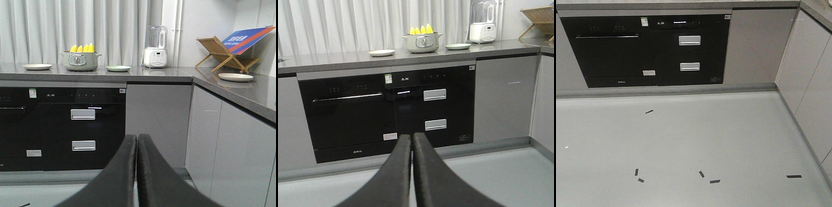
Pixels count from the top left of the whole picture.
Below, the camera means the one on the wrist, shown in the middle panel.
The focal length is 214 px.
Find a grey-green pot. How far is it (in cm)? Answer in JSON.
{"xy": [423, 43], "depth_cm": 146.7}
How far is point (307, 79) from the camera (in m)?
1.344
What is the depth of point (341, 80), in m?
1.364
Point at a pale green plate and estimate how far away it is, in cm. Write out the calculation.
Position in the image: (458, 46)
Endpoints: (445, 46), (469, 46)
Size in the image = 469 - 445 = 24 px
Actual size ~ 17.5 cm
Distance from the camera = focal length * actual size / size in the image = 214 * 17.5 / 24 = 156.0 cm
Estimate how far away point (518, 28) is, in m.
2.085
